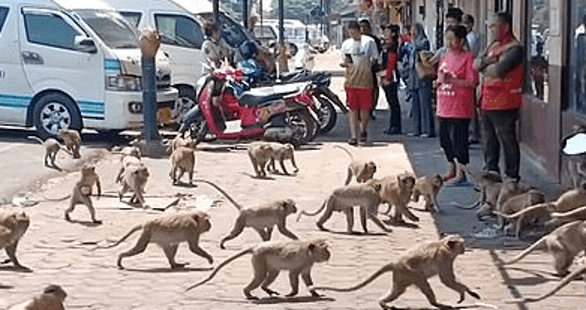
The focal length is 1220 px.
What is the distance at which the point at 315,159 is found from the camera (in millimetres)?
15724

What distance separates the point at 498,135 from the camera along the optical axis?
1126 cm

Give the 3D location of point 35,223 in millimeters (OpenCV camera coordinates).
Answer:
(-2204, 592, 10565)

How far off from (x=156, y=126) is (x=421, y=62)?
370 centimetres

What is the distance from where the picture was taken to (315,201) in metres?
12.0

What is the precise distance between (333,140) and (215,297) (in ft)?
35.7

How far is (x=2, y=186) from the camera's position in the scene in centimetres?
1325

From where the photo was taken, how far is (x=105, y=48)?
17587 mm

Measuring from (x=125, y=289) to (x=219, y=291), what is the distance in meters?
0.60

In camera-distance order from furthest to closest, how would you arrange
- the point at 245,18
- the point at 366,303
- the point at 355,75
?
the point at 245,18 → the point at 355,75 → the point at 366,303

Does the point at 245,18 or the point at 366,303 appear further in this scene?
the point at 245,18

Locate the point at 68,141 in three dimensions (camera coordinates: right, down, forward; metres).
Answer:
(-2.80, -0.17, 15.41)

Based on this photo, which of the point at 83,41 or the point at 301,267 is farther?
the point at 83,41

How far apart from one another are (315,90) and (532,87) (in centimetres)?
477

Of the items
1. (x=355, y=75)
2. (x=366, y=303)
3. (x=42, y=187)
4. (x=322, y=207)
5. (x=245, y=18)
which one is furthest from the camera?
(x=245, y=18)

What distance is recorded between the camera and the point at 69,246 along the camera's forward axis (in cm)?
948

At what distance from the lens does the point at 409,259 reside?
708 cm

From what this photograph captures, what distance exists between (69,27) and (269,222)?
9.48 meters

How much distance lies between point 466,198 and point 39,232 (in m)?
4.12

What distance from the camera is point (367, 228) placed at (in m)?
10.2

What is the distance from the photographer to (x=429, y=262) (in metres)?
7.05

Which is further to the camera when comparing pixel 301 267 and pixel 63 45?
pixel 63 45

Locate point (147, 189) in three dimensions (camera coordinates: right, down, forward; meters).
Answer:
(-1.52, 0.36, 12.86)
